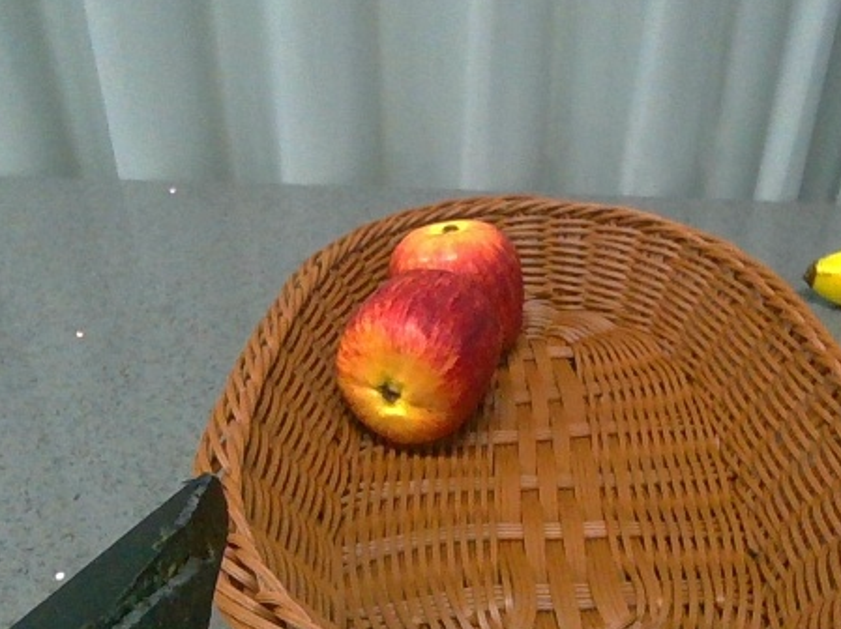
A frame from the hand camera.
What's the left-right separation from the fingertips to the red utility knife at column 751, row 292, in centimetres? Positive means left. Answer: Not in view.
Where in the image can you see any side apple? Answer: column 416, row 356
